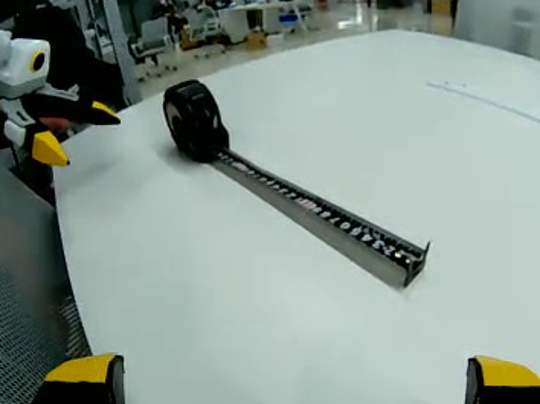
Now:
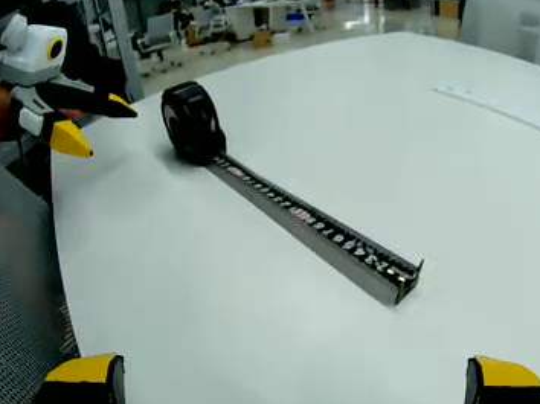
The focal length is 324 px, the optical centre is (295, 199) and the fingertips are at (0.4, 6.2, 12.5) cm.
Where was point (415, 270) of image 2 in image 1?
[422, 253]
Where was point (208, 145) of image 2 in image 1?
[210, 142]
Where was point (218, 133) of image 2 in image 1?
[221, 130]
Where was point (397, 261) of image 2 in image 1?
[404, 245]
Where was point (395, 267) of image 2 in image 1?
[403, 250]
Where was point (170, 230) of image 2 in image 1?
[175, 225]
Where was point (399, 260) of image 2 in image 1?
[406, 243]
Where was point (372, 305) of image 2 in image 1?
[380, 289]
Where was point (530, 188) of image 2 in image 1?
[529, 176]
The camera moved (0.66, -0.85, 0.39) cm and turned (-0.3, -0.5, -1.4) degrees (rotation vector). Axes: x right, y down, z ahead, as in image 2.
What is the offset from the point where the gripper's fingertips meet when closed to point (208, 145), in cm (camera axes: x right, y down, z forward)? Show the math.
Match in image 1: (210, 142)
Lens distortion: small
With the camera's turn undone = (210, 142) rotated by (0.3, 0.5, 1.4) degrees = (214, 138)
Disparity in y = 138 − 145 = -7 px, too small to triangulate
Estimated depth ≈ 33.8 cm
Right of the camera ≈ -9.5 cm
Down from the camera ≈ -5.9 cm
From the fingertips = (right, down, depth) − fingertips = (-9.5, -5.9, 33.8) − (0.4, 6.2, 12.5) = (-9.9, -12.1, 21.3) cm
Between the fingers? no
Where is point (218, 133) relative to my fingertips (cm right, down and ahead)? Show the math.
Match in image 1: (221, 130)
Lens distortion: small
With the camera's turn undone = (221, 130) rotated by (0.3, 0.5, 1.4) degrees = (226, 127)
Disparity in x = 226 − 218 = 8 px, too small to triangulate
Estimated depth ≈ 34.0 cm
Right of the camera ≈ -8.3 cm
Down from the camera ≈ -7.2 cm
From the fingertips = (right, down, depth) − fingertips = (-8.3, -7.2, 34.0) − (0.4, 6.2, 12.5) = (-8.7, -13.4, 21.5) cm
Between the fingers? no
